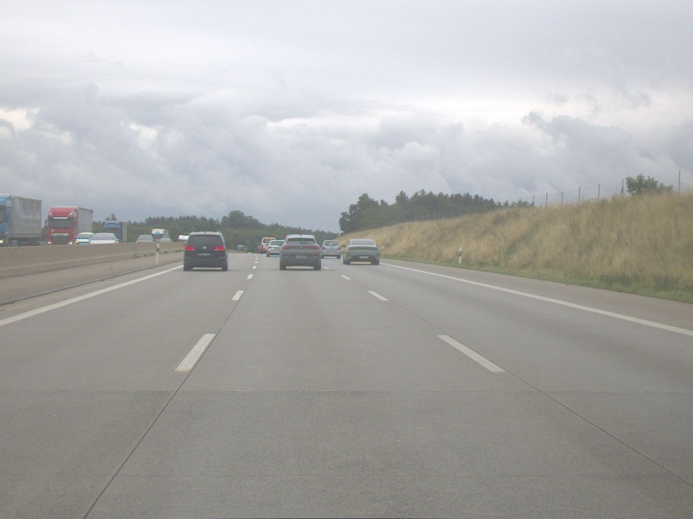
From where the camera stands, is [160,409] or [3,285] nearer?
[160,409]

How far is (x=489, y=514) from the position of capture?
817 centimetres

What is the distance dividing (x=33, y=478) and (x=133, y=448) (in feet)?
4.36

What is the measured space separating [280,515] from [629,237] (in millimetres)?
57217

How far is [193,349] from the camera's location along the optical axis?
19082 mm

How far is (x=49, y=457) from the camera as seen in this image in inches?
397

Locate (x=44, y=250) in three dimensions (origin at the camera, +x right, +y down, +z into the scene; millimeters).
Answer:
(-9993, -290, 48960)

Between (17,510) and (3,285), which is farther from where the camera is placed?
(3,285)

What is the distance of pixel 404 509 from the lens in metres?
8.35

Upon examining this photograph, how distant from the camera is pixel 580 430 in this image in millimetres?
11613

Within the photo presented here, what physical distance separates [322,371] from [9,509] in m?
8.33

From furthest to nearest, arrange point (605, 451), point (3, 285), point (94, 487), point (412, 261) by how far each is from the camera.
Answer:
point (412, 261)
point (3, 285)
point (605, 451)
point (94, 487)

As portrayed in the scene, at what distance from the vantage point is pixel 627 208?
70.8 m

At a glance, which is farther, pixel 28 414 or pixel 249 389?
pixel 249 389

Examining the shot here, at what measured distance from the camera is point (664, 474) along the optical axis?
9525 mm

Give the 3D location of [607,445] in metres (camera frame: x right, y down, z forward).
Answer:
(1.92, 1.36, 10.94)

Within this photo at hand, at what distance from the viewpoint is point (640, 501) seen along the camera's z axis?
8.57m

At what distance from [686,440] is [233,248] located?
50.9m

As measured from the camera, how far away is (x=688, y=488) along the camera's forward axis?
8936mm

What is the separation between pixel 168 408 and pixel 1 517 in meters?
5.01

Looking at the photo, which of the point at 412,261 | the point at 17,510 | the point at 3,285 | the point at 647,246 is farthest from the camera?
the point at 412,261

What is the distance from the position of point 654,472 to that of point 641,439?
156cm

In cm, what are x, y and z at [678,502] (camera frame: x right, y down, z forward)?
(189, 138, 848)
